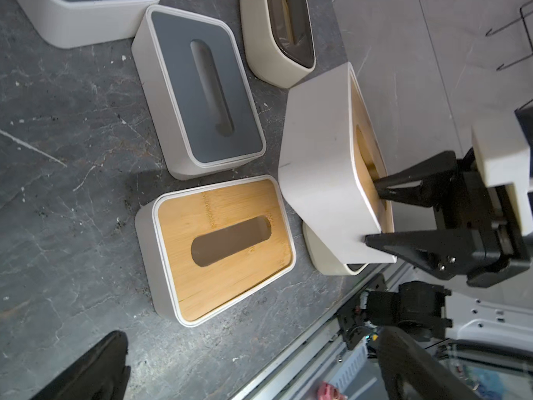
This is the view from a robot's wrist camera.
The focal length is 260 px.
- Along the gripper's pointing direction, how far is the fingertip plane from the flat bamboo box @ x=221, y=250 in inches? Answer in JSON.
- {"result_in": 6.5}
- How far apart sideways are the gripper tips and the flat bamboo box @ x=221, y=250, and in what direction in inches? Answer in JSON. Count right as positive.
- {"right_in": -1.4}
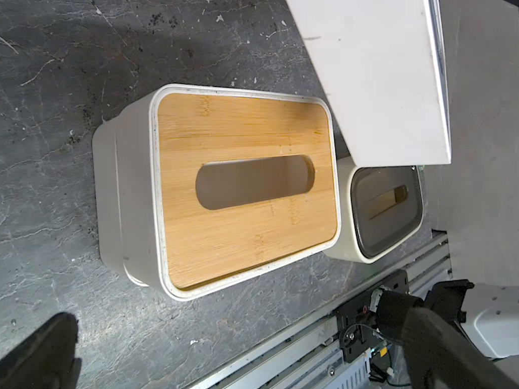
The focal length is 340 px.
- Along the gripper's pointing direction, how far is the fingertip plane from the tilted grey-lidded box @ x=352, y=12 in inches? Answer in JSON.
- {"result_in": 4.5}
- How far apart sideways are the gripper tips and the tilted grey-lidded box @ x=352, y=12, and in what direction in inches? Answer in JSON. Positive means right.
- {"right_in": 2.1}
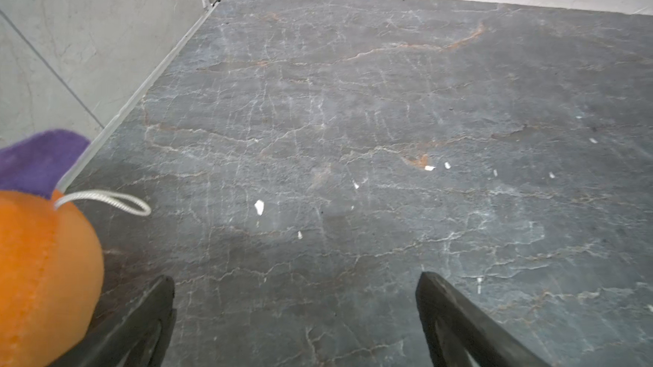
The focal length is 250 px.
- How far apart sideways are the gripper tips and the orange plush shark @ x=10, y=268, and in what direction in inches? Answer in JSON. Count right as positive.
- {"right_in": -3.8}
